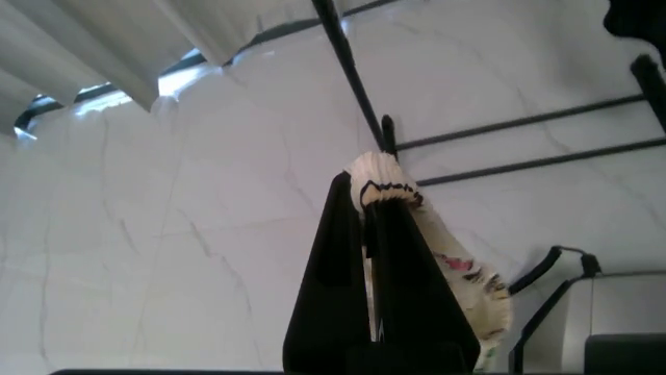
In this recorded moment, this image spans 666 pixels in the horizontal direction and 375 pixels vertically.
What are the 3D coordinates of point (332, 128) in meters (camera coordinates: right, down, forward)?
(0.005, -0.219, 1.216)

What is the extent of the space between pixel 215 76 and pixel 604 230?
155.5 centimetres

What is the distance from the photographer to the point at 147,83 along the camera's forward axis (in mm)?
1677

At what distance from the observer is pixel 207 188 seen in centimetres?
129.6

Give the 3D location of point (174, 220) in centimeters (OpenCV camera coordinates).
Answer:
(-59.5, 11.6, 128.0)

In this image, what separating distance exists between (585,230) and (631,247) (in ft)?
0.30

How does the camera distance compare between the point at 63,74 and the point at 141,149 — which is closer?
the point at 141,149

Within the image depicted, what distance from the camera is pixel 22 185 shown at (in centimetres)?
174.0

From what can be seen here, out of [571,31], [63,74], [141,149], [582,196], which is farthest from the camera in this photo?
[63,74]

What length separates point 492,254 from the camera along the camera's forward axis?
86.4 cm

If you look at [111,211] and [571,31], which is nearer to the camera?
[571,31]

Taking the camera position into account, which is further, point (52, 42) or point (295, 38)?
point (52, 42)

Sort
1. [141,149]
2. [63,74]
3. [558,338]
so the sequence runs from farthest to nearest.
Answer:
[63,74] → [141,149] → [558,338]

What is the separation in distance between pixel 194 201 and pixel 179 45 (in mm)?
826

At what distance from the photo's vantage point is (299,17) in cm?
145.7

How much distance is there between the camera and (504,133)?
991 mm

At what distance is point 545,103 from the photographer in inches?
38.86

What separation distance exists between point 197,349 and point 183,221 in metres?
0.46

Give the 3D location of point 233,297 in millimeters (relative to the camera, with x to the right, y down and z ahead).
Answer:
(-304, 336, 1054)

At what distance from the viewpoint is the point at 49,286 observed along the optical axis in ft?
4.42

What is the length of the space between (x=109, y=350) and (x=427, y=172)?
3.896ft

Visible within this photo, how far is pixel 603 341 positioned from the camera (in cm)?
53.2

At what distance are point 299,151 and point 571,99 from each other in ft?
2.81
